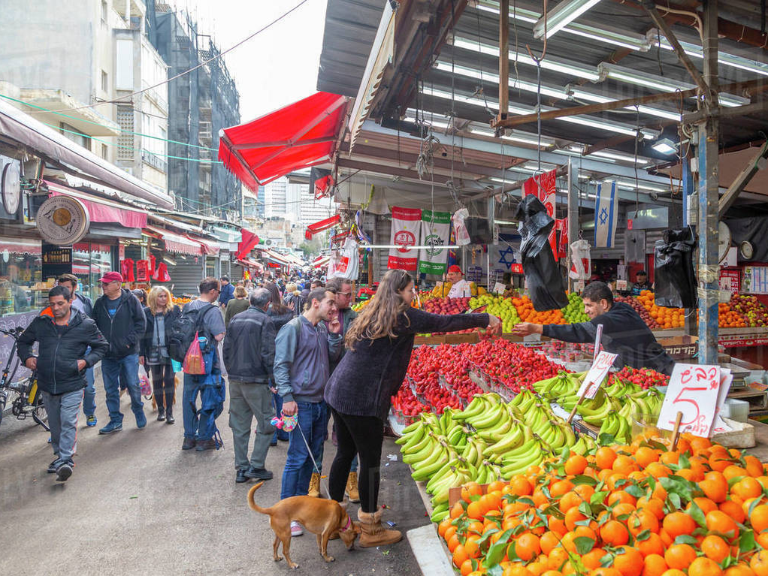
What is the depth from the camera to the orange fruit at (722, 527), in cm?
170.0
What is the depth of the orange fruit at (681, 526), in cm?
172.8
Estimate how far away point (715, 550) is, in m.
1.608
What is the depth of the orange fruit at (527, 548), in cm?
192.5
